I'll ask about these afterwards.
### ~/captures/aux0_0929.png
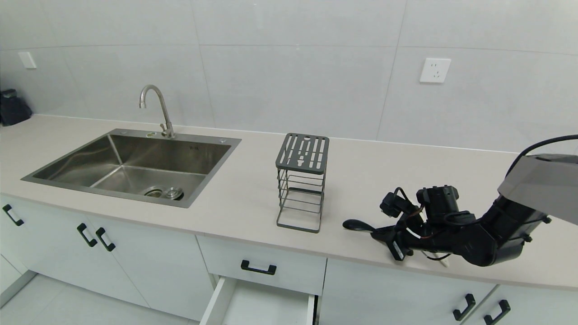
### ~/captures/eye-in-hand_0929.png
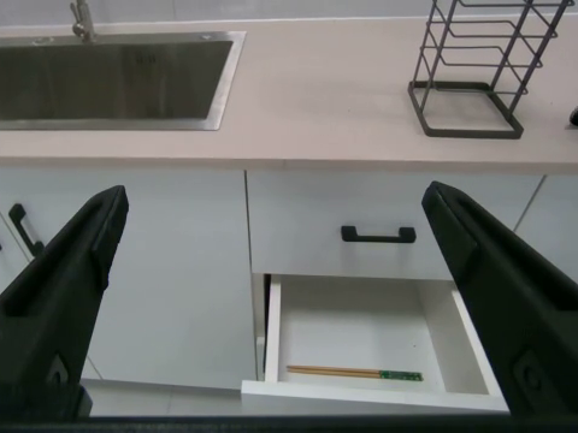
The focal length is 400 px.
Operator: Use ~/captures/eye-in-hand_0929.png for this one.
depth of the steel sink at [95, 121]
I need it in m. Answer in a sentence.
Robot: It's 0.557m away.
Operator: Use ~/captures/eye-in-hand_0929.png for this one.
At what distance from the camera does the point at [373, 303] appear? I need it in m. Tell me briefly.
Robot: 0.835m.
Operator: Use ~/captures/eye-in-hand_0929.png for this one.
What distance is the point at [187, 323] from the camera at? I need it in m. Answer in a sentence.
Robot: I'd say 0.756m.
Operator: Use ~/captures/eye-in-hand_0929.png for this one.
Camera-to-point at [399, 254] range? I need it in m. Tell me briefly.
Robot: 0.627m from the camera.
